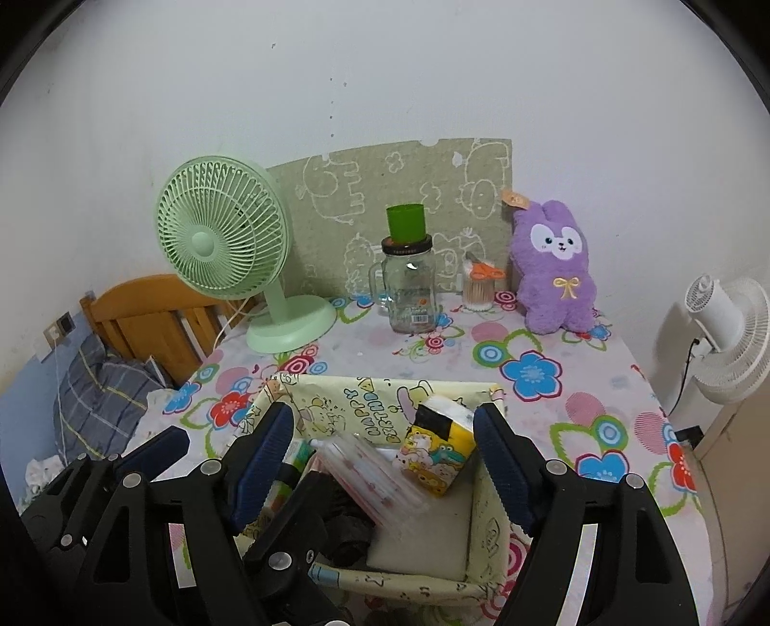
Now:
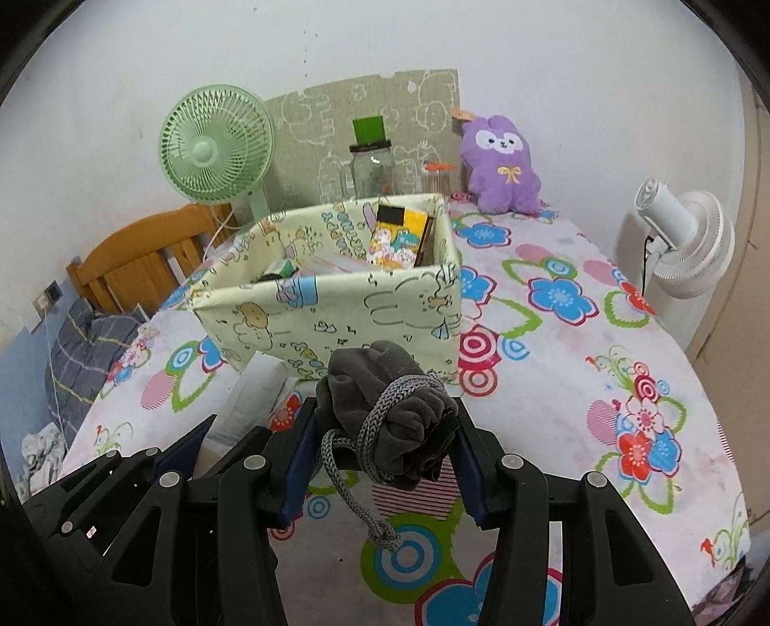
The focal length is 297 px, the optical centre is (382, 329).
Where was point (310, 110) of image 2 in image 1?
[336, 181]
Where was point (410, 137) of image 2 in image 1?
[453, 222]
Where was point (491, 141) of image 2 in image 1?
[548, 241]
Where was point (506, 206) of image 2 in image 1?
[558, 325]
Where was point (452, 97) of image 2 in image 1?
[504, 174]
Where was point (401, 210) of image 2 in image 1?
[447, 421]
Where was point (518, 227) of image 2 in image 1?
[570, 359]
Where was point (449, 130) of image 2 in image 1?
[497, 217]
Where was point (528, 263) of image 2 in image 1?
[578, 429]
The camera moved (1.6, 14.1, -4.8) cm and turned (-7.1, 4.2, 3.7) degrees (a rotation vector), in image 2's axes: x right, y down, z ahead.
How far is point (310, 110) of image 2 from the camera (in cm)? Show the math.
In image 1: (336, 181)
Lens distortion: too large to triangulate
Estimated depth ≈ 47.9 cm
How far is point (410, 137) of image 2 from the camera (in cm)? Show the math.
In image 1: (453, 222)
Lens distortion: too large to triangulate
Estimated depth ≈ 51.4 cm
